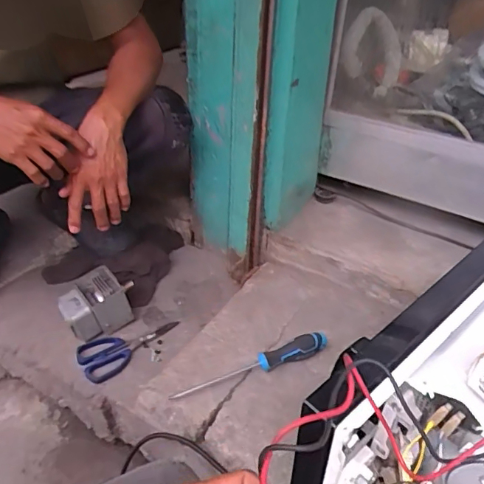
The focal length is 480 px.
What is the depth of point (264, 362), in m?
0.702
